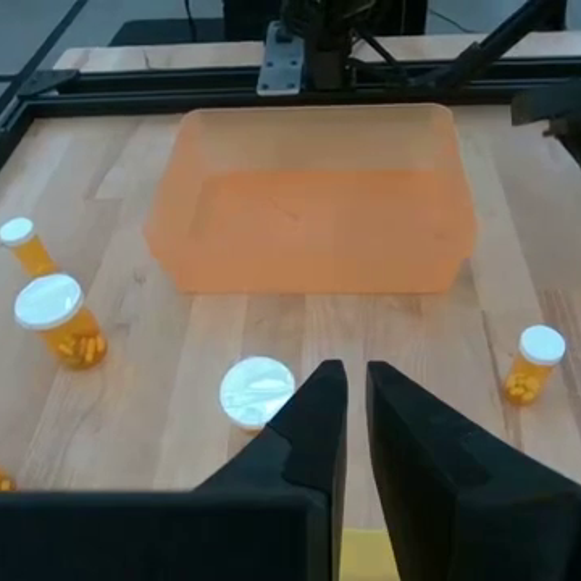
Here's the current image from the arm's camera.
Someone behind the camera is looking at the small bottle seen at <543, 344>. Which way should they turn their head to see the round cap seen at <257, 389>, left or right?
Left.
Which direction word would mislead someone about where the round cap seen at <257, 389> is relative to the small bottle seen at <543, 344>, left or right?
Right.
